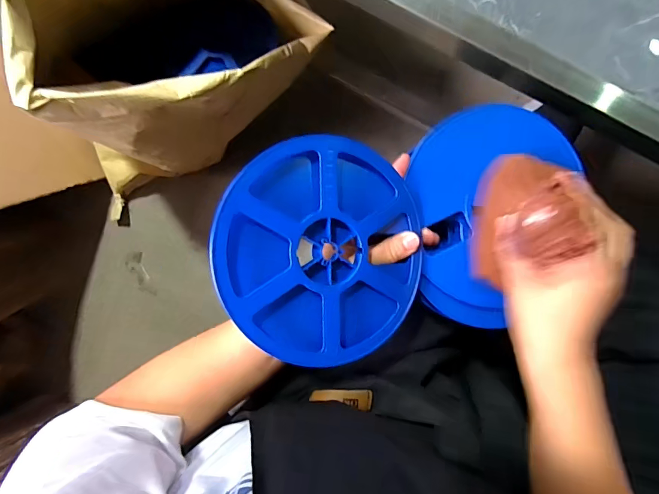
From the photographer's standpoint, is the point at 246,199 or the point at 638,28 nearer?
the point at 246,199

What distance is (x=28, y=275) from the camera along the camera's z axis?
0.727m

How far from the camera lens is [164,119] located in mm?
509

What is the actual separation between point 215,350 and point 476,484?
0.225 meters

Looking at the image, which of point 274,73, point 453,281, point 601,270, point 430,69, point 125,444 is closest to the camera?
point 125,444

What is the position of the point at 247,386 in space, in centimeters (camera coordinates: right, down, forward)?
(-7.2, 12.1, 34.6)

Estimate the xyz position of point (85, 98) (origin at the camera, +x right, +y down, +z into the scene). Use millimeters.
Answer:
(-251, -153, 404)

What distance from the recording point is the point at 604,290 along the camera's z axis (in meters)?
0.304

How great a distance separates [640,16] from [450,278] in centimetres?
28.6

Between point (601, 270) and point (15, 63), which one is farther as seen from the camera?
point (15, 63)

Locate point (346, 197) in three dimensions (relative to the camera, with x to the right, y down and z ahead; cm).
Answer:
(1.3, -4.0, 32.4)

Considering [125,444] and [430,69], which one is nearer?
[125,444]

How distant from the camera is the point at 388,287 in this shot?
0.343m

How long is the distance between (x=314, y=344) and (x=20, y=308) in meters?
0.702

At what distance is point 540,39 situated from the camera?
368 mm

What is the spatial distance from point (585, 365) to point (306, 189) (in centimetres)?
24.7

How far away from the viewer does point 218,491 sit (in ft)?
0.763

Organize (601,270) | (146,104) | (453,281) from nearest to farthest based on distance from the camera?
(601,270)
(453,281)
(146,104)

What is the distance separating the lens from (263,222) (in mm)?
295

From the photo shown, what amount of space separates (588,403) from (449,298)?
0.125 m

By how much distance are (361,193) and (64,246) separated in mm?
708

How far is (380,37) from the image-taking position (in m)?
0.720

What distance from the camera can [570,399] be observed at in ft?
1.002
